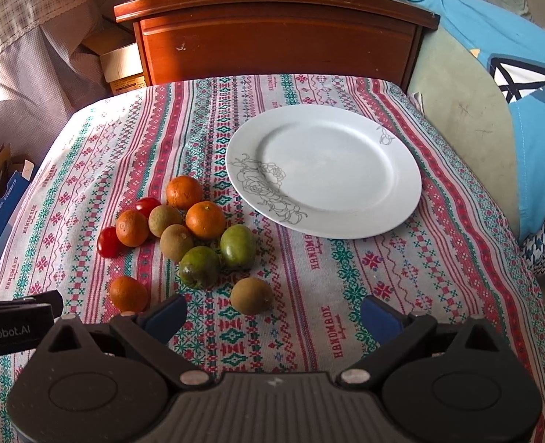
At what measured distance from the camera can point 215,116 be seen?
1.038 feet

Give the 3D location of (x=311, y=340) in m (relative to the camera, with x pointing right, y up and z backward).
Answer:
(0.026, -0.079, -0.169)

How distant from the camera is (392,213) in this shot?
0.23m

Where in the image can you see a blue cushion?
(516, 77)

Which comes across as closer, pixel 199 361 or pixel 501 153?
pixel 199 361

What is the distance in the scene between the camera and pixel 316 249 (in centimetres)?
21.3

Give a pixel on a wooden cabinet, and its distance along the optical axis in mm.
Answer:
[278,45], 347 mm

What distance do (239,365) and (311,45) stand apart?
413 mm

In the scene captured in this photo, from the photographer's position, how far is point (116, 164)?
269 mm

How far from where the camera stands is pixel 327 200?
242mm

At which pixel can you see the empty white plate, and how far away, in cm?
(388, 214), 22.6 cm

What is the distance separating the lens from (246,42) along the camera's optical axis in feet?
1.11

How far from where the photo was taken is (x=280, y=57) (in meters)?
0.36

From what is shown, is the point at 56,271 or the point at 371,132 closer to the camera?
the point at 56,271

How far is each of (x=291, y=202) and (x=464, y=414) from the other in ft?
0.69

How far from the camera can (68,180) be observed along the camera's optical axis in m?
0.26

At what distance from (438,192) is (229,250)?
0.22 meters

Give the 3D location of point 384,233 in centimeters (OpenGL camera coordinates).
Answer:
(9.8, -1.0, -22.7)

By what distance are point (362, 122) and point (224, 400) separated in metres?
0.33

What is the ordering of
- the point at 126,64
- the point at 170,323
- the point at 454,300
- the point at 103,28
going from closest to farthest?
1. the point at 170,323
2. the point at 454,300
3. the point at 126,64
4. the point at 103,28

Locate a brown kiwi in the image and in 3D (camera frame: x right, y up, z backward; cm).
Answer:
(251, 295), at (-1.4, -4.7, -16.9)
